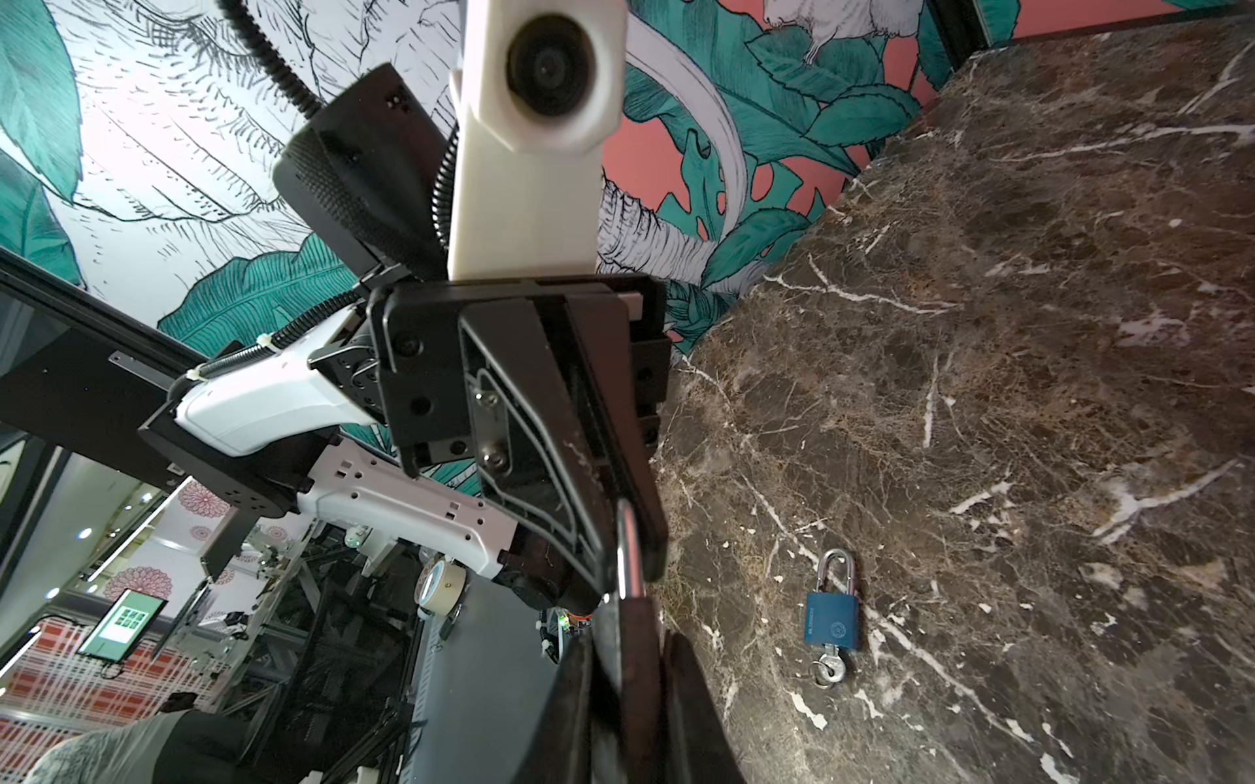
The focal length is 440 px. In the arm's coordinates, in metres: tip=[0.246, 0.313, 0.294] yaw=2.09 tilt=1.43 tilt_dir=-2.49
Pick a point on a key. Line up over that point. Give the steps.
Key: at (829, 668)
Spot straight below the gripper: (616, 657)
Offset right in the image ~ -0.047 m, after correcting for the viewing angle (in raw pixels, the point is right of the landing spot)
Offset up in the image ~ 0.096 m, after correcting for the viewing angle (in raw pixels, the point is below the landing spot)
Image right, in the arm's axes = (cos(yaw), sin(yaw)) = (cos(2.09), sin(2.09)) = (-0.496, 0.868)
Image up, in the arm's axes = (-sin(yaw), cos(yaw)) = (-0.868, -0.496)
Move = offset right * image right + offset up * image up = -0.047 * (-0.496, 0.868) + 0.096 * (-0.868, -0.496) = (-0.060, -0.088) m
Goal = tip + move = (0.246, 0.313) + (-0.060, -0.088) = (0.186, 0.225) m
Distance to move = sqrt((-0.060)**2 + (-0.088)**2) = 0.107 m
Lined up already (within 0.02 m)? 0.107 >= 0.02, so no
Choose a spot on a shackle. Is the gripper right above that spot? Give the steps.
Shackle: at (628, 556)
Spot straight below the gripper: (616, 657)
Offset right in the image ~ 0.016 m
Offset up in the image ~ 0.009 m
Image right, in the arm's axes = (cos(yaw), sin(yaw)) = (cos(2.09), sin(2.09)) = (-0.496, 0.868)
Image up, in the arm's axes = (-sin(yaw), cos(yaw)) = (-0.868, -0.496)
Move = offset right * image right + offset up * image up = 0.016 * (-0.496, 0.868) + 0.009 * (-0.868, -0.496) = (-0.016, 0.009) m
Goal = tip + move = (0.246, 0.313) + (-0.016, 0.009) = (0.230, 0.322) m
Distance to move = sqrt((-0.016)**2 + 0.009**2) = 0.018 m
Lined up (within 0.02 m)? 0.018 < 0.02, so yes
